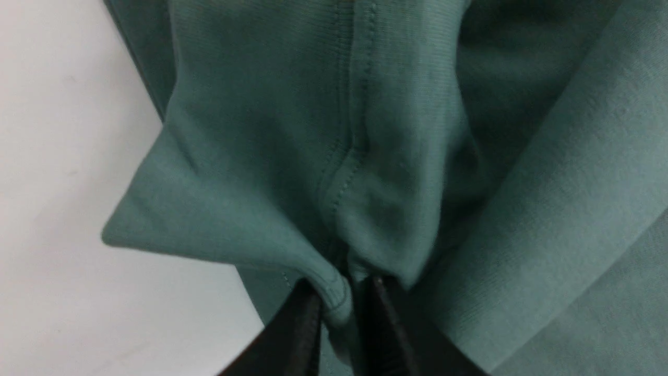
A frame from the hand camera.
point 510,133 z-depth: 143 millimeters
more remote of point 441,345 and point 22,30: point 22,30
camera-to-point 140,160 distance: 159 millimeters
